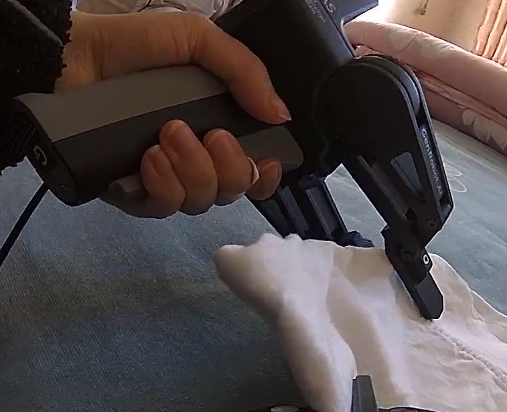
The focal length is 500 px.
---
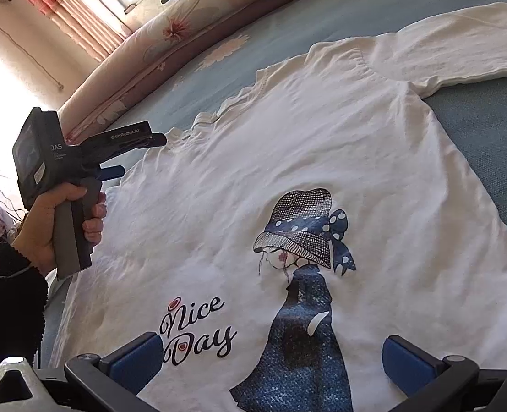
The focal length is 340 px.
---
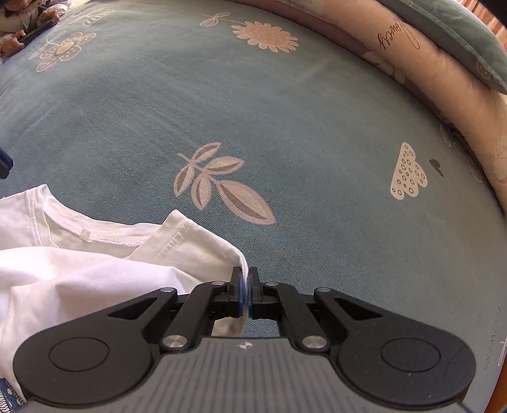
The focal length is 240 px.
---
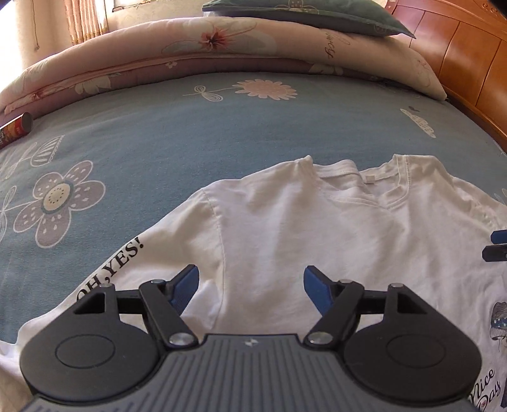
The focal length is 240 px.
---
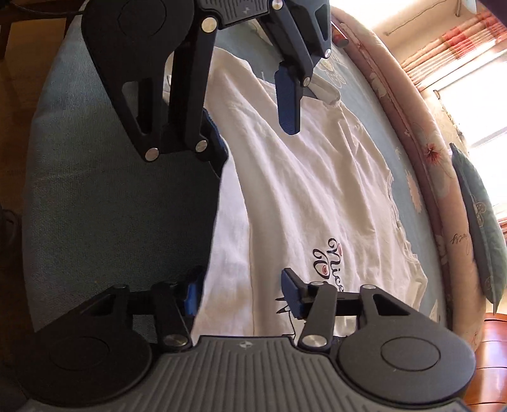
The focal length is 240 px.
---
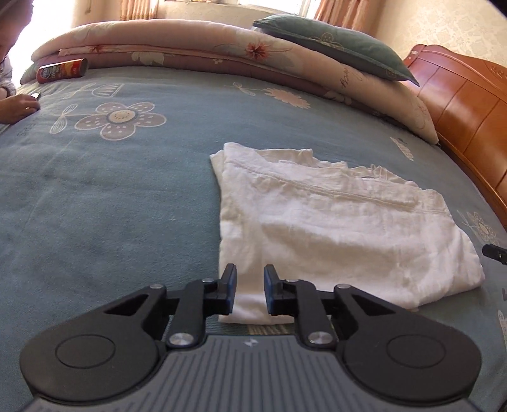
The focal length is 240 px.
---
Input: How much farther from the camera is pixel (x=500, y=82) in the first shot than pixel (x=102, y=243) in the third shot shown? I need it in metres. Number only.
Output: 0.856
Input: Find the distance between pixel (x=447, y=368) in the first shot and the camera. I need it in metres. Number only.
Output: 0.215
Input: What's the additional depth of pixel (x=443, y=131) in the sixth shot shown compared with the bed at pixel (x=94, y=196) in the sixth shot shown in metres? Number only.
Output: 0.659
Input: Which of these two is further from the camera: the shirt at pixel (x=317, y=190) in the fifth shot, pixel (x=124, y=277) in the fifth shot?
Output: shirt at pixel (x=317, y=190) in the fifth shot
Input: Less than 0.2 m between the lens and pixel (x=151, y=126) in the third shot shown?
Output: No.
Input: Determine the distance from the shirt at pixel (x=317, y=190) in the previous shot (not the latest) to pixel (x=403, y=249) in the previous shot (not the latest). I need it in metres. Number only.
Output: 0.293
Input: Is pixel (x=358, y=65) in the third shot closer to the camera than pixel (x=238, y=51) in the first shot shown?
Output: No.
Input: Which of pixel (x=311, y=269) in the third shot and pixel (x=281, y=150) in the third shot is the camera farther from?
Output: pixel (x=281, y=150) in the third shot
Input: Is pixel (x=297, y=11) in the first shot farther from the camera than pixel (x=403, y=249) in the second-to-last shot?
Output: No.
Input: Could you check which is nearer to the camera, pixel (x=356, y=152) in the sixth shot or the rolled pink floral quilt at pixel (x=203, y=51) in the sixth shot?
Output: pixel (x=356, y=152) in the sixth shot
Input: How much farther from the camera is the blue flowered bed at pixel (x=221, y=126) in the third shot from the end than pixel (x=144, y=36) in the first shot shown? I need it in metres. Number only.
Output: 0.170
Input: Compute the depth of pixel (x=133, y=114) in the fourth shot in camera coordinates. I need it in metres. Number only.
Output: 0.412
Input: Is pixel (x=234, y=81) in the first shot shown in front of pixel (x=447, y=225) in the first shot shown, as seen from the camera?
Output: Yes.
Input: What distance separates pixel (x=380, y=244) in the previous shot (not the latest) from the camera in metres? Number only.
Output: 0.343
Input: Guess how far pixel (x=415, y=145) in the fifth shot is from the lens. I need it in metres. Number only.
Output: 0.737
